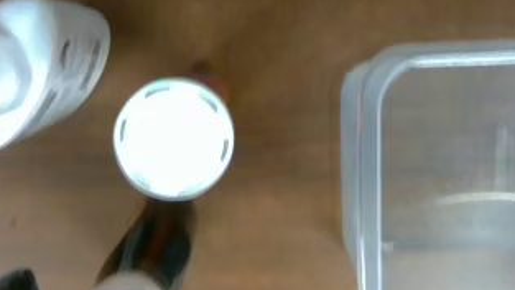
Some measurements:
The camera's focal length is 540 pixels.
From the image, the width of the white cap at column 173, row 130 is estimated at 3.4 centimetres.
